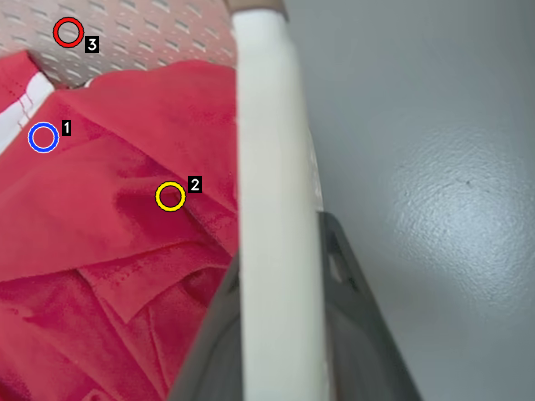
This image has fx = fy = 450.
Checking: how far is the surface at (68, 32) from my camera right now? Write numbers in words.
seventeen centimetres
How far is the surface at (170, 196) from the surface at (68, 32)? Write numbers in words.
eight centimetres
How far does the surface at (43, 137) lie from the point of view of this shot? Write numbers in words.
seventeen centimetres
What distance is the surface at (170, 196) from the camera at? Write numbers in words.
sixteen centimetres
